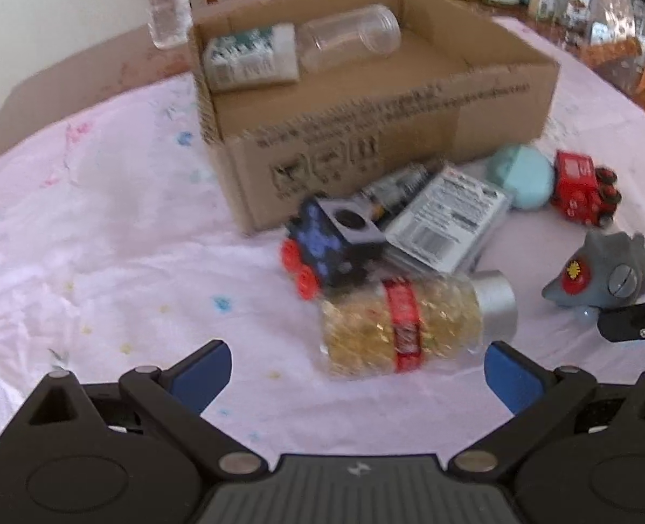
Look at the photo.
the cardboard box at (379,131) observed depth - 222 mm
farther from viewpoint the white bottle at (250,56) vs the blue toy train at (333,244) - The white bottle
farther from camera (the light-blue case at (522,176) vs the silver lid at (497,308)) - The light-blue case
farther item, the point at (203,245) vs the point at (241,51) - The point at (241,51)
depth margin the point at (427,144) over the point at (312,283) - 40 mm
